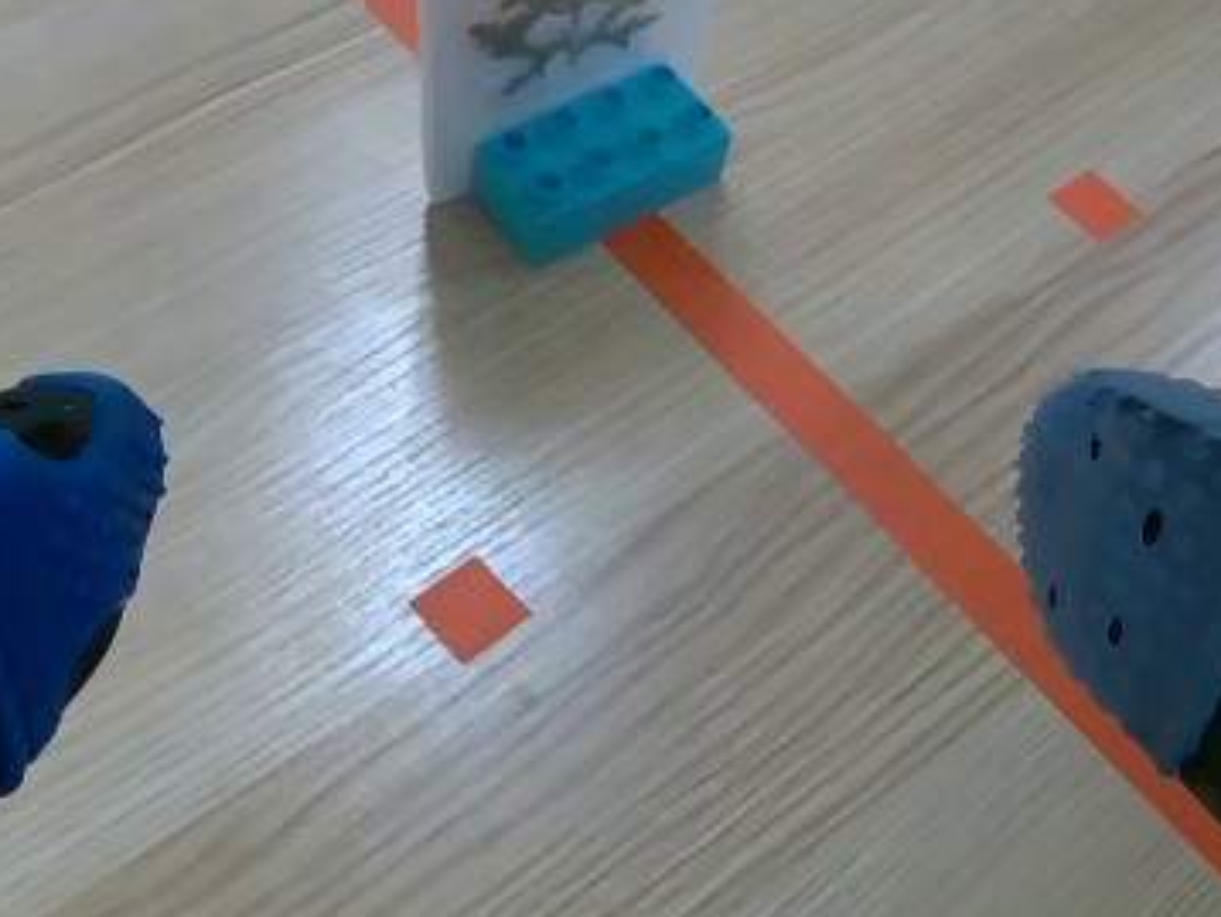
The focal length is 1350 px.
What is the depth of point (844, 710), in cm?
29.2
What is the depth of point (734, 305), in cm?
35.2
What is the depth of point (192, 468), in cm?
32.1
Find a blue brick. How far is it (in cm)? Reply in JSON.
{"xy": [636, 144], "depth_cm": 35.4}
